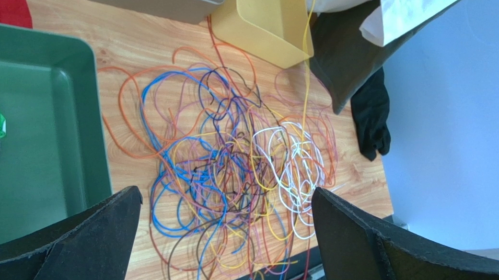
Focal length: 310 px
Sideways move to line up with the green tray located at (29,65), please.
Left: 18.1 cm.
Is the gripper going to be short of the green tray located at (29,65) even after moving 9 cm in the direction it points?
Yes.
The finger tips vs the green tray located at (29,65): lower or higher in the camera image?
Lower.
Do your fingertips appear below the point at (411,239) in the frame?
No.
